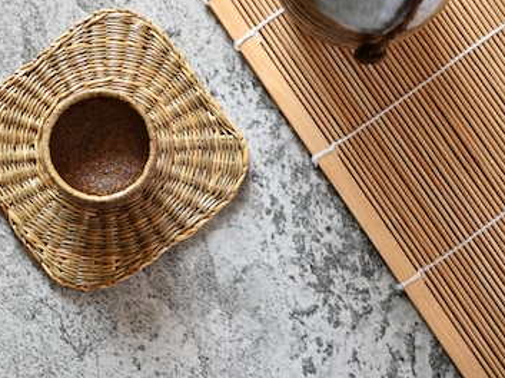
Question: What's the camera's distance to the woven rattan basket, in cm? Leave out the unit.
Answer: 58.8

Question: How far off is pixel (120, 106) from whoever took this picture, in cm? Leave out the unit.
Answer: 58.2

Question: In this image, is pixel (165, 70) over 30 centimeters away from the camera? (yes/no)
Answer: yes

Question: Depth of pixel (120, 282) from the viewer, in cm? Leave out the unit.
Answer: 59.3

